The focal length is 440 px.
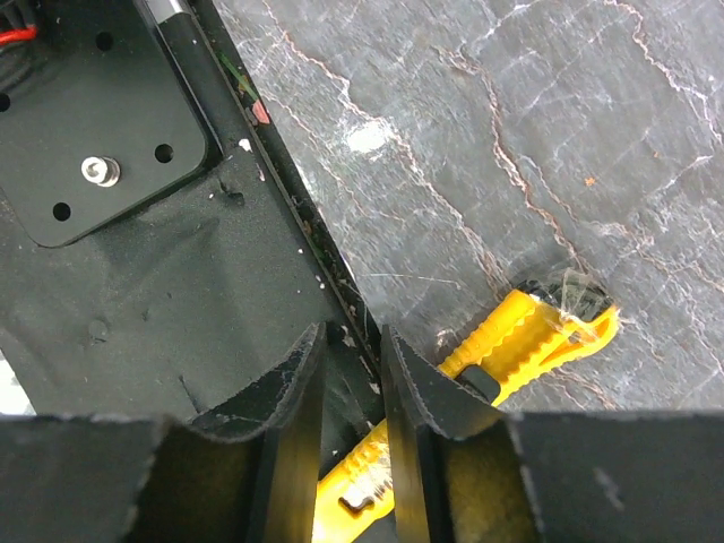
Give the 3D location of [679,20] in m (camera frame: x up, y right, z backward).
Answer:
(0.081, 0.102, -0.141)

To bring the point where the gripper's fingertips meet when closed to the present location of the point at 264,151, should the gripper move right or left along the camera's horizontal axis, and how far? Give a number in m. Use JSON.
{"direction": "left", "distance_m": 0.031}

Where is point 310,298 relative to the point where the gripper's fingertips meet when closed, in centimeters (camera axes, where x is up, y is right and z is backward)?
(1.2, -1.5, -0.4)

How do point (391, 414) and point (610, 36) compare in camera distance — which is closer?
point (391, 414)

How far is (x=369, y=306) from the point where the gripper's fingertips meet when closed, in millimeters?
11

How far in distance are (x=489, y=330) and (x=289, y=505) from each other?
3.38 inches

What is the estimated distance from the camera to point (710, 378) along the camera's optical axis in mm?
149

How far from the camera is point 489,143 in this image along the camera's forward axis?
0.482 ft

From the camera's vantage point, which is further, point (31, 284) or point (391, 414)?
point (31, 284)

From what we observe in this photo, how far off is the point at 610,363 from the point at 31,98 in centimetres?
21.2

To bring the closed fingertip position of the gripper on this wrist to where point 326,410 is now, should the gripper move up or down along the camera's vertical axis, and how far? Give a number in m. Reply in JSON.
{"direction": "down", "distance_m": 0.028}

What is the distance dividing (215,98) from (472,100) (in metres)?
0.086

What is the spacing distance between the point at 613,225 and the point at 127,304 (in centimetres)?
16.8

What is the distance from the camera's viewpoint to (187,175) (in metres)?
0.143

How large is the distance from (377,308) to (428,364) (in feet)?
0.162

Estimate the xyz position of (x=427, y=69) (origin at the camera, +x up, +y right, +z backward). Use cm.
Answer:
(6.7, 2.2, -14.6)

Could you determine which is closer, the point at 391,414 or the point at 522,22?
the point at 391,414

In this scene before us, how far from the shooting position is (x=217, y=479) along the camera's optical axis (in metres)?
0.046

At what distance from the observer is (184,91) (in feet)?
0.469

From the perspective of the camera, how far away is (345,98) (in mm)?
148

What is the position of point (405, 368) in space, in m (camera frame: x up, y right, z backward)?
(-0.022, 0.011, -0.104)

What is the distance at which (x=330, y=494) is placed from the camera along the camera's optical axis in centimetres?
14.7

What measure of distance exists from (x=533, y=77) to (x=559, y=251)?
2.29 inches

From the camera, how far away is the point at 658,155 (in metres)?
0.144

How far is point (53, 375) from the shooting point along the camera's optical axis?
157 millimetres
